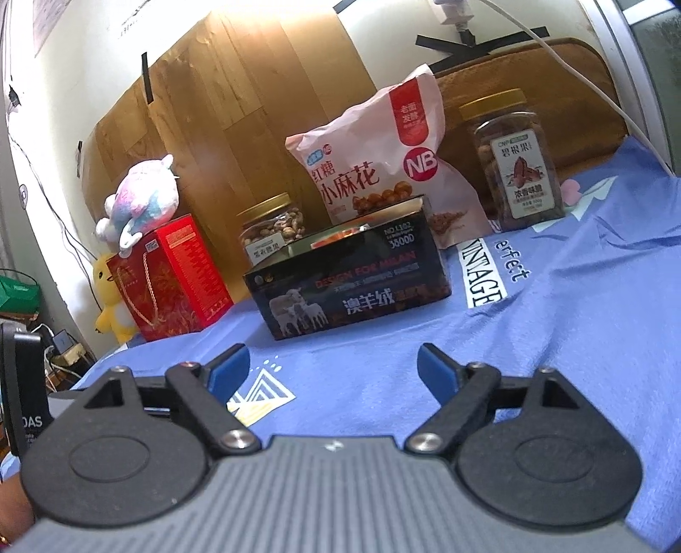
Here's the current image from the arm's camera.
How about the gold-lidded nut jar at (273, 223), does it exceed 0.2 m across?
no
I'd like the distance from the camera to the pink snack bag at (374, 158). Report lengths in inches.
15.0 in
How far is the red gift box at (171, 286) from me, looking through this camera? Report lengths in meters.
0.498 m
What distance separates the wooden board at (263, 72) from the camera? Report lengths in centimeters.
43.0 cm
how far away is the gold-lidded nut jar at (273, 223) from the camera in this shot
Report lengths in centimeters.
45.1 cm
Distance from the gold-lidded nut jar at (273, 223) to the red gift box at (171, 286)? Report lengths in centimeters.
22.0 cm
